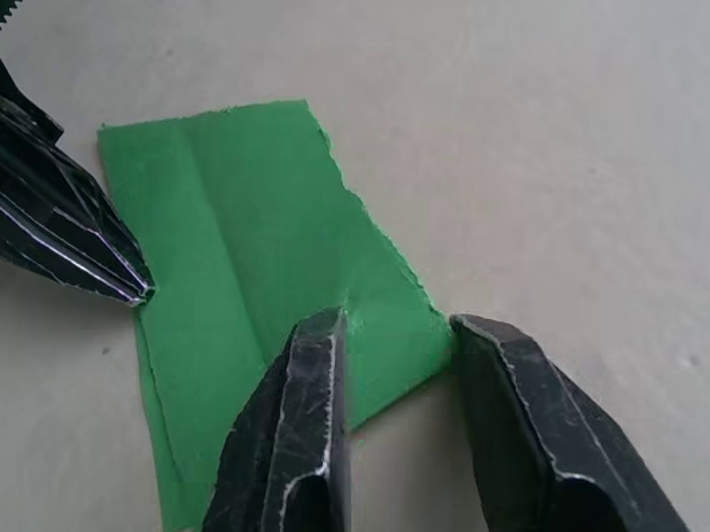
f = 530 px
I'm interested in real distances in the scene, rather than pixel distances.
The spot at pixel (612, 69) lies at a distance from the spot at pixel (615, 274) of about 51 millimeters.
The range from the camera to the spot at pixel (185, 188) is 161 millimeters.
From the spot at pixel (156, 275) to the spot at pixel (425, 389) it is 86 millimeters.
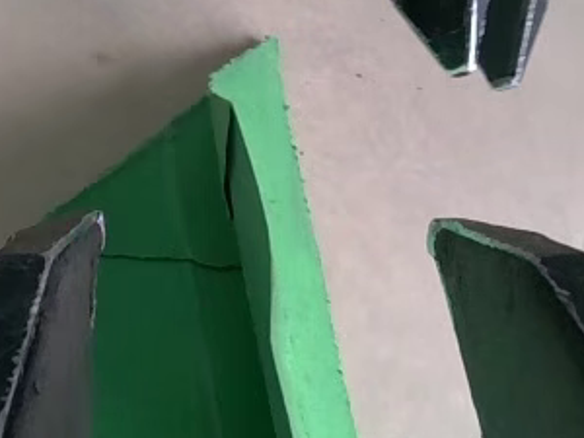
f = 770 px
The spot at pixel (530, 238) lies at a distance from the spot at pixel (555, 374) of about 23 millimeters.
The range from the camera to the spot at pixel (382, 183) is 218 millimeters.
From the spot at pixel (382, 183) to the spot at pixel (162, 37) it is 74 millimeters.
